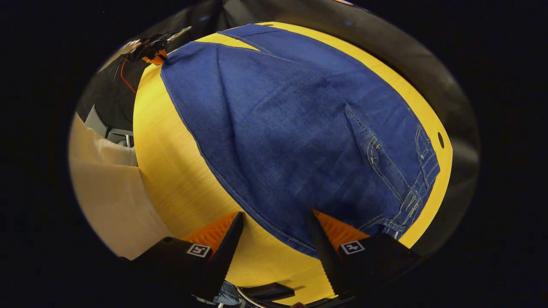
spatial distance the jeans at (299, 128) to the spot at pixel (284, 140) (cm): 2.4
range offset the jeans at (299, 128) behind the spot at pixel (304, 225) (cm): 2.4
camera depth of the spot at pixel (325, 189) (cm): 13.8
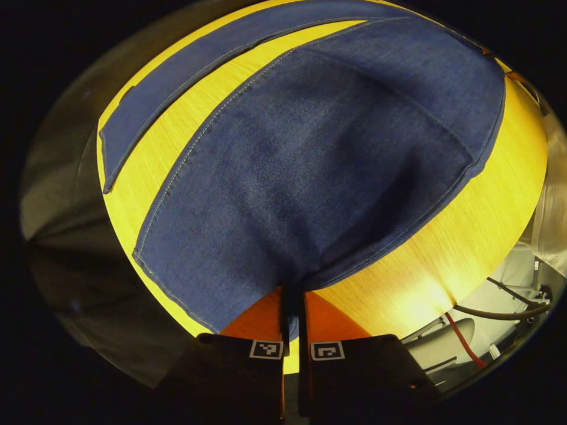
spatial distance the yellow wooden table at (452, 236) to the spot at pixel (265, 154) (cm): 13.9
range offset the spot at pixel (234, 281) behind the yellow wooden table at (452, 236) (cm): 3.9
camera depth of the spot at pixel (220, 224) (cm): 12.5
